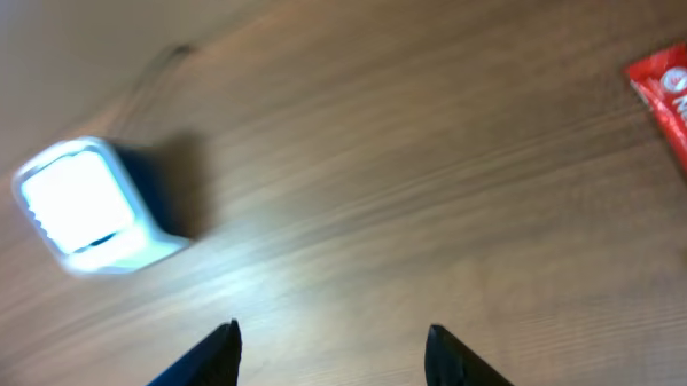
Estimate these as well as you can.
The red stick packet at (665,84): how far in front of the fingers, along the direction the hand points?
19.6 cm
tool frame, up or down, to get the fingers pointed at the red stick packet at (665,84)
up
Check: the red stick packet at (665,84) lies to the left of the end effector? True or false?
false
